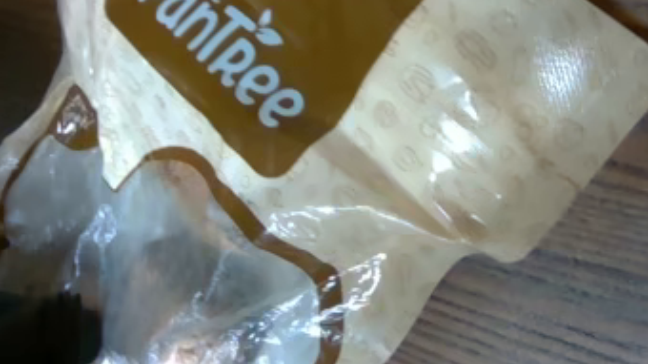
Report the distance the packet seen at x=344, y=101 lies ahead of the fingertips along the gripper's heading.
5.0 cm
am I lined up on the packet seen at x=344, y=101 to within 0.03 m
Yes
